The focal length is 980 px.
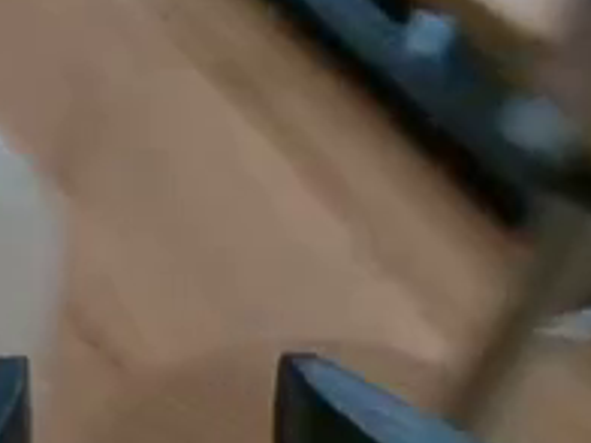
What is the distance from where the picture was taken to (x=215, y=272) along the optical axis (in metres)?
0.330

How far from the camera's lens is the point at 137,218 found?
0.338 metres

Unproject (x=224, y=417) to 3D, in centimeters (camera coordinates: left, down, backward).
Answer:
(2.2, 5.8, -29.1)

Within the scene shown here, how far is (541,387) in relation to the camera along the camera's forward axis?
332 mm

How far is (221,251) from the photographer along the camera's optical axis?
13.30 inches

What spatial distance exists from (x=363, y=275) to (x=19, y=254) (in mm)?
134

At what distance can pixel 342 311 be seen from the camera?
1.093ft

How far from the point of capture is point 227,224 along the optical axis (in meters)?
0.348

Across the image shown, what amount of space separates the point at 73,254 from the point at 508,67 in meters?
0.264

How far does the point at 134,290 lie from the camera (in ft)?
1.036

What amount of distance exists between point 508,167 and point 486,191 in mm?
11

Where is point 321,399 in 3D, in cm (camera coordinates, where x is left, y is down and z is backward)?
(-0.2, 1.7, -9.4)

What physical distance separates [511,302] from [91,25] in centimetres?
28.4

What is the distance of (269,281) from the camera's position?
33.4cm

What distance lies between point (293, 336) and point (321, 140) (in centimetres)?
10.0

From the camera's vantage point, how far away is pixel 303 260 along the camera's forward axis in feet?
1.129

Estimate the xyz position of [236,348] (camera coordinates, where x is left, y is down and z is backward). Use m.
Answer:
(0.019, 0.040, -0.310)
